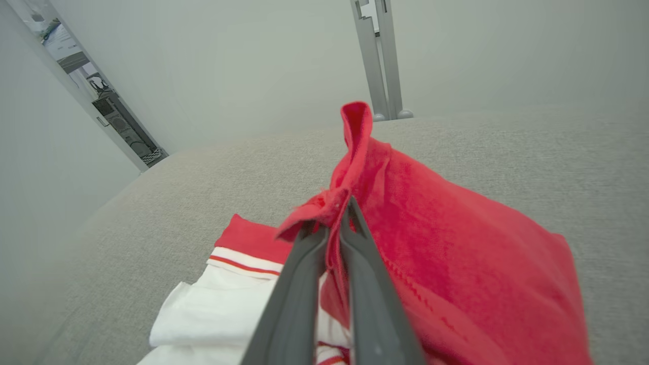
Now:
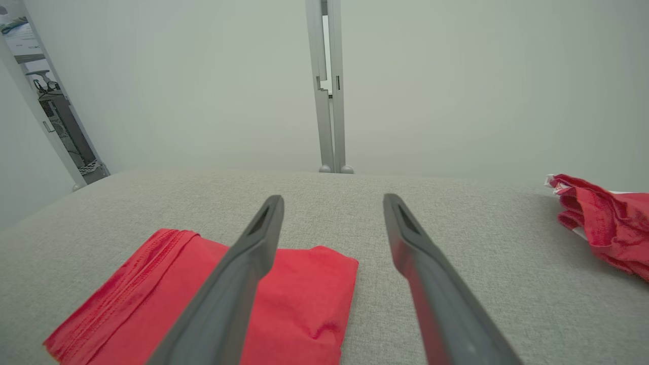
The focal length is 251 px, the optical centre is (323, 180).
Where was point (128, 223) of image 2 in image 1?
[177, 209]
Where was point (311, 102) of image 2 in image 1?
[353, 38]
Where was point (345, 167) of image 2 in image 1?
[402, 112]
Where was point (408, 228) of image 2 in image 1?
on the gripper
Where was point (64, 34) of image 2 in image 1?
[92, 25]
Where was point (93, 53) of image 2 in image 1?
[122, 39]
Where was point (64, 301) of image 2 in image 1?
[123, 302]
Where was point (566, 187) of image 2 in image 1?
out of view
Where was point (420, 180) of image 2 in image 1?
[520, 111]
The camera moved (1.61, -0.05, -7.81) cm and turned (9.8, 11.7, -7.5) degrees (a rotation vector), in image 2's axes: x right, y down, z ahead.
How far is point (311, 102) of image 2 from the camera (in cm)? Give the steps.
Match in image 1: (353, 38)
Lens distortion: small
With the camera's turn undone = (353, 38) rotated by (-9.8, -11.7, 7.5) degrees = (315, 93)
Shift in y = 93 − 102 = -9 px, too small to triangulate
Depth ≈ 71.1 cm
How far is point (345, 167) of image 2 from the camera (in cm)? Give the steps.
Match in image 1: (402, 112)
Lens distortion: small
With the camera's turn undone = (402, 112) rotated by (-9.8, -11.7, 7.5) degrees = (352, 165)
Shift in x = 352 − 345 = 7 px, too small to triangulate
Depth ≈ 78.8 cm
